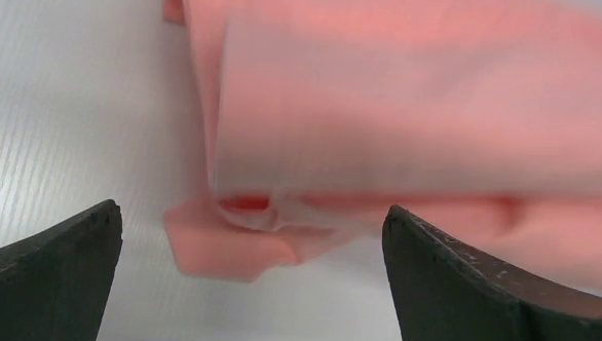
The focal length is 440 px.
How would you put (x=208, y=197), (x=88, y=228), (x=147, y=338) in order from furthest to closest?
1. (x=208, y=197)
2. (x=147, y=338)
3. (x=88, y=228)

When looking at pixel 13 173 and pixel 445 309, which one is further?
pixel 13 173

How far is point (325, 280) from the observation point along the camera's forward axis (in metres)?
0.331

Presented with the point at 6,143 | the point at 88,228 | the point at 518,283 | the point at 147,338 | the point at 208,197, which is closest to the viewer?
the point at 518,283

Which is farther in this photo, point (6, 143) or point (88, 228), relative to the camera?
point (6, 143)

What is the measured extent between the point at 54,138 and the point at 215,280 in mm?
132

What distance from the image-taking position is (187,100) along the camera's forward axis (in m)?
0.291

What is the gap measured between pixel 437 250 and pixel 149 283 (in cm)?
20.9

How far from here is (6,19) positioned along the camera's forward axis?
0.240m

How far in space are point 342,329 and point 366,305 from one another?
0.027 m

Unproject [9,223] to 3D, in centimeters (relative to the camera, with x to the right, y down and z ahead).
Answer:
(-15.9, 2.9, 23.0)

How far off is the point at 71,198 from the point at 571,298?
24.6 cm

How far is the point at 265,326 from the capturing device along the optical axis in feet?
0.991

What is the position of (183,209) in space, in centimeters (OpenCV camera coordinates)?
(-7.6, 2.5, 28.1)

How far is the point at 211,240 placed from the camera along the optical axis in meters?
0.285

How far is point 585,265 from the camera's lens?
30.3cm

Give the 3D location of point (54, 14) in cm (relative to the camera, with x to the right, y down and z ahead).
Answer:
(-14.9, -9.4, 25.4)

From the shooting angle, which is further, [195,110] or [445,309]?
[195,110]

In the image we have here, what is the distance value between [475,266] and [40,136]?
240 millimetres

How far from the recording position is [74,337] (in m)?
0.110

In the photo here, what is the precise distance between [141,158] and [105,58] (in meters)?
0.067

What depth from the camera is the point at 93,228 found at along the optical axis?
0.396 feet

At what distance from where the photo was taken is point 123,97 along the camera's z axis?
270 mm
